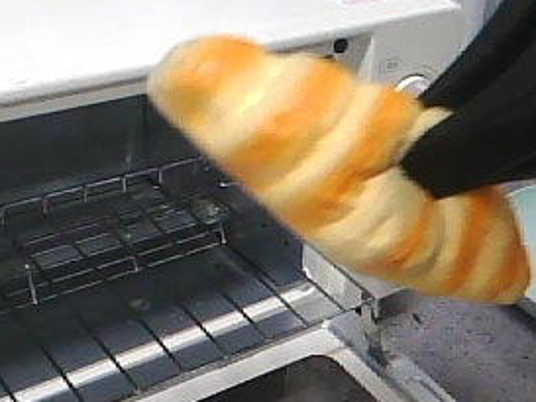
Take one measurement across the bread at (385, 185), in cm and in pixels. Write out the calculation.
Real size ≈ 14.3 cm
Edges: (151, 74), (529, 253)
Apparent size = √((529 − 151)² + (253 − 74)²) = 418 px
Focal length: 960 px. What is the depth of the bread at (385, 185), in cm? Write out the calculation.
Depth = focal length × real size ÷ apparent size = 960 × 14.3 ÷ 418 = 32.8 cm
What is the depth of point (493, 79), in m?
0.31
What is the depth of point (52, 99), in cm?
36.6
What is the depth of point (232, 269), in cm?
55.1
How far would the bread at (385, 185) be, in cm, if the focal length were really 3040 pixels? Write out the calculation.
Depth = focal length × real size ÷ apparent size = 3040 × 14.3 ÷ 418 = 104.0 cm
